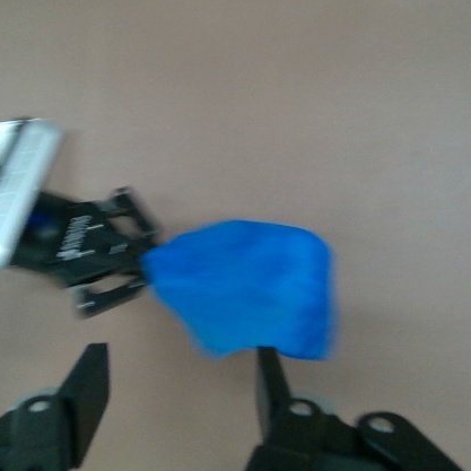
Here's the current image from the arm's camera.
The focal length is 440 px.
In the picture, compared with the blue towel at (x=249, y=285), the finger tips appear lower.
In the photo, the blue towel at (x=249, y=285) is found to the right of the gripper.
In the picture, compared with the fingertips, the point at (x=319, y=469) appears lower.
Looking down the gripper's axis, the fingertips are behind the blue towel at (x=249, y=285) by 0.22 metres.
